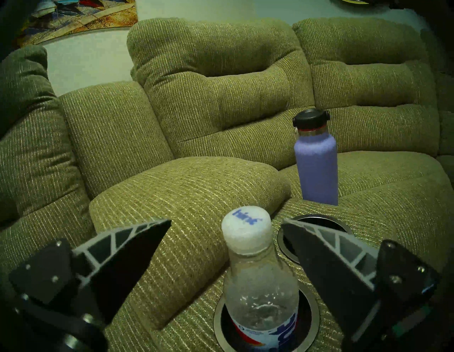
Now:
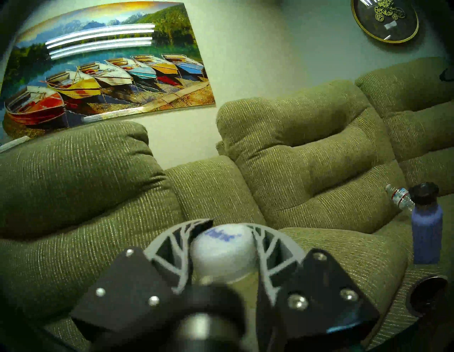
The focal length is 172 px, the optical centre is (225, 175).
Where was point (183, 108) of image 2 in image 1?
[99, 30]
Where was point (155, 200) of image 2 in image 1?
[36, 120]
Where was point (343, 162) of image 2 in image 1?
[255, 99]
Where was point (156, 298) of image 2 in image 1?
on the gripper
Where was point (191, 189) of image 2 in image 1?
[84, 113]
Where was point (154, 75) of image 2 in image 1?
[77, 0]
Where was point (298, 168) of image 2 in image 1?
[205, 98]
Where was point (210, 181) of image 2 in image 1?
[108, 105]
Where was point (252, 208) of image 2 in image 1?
[157, 138]
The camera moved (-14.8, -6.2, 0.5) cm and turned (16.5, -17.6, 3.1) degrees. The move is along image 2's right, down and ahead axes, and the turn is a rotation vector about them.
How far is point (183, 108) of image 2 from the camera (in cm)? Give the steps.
Same point in image 1: (99, 30)
Lens distortion: too large to triangulate
Estimated depth ≈ 92.1 cm
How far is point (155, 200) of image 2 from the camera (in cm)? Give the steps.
Same point in image 1: (36, 120)
Lens distortion: too large to triangulate
Estimated depth ≈ 42.9 cm
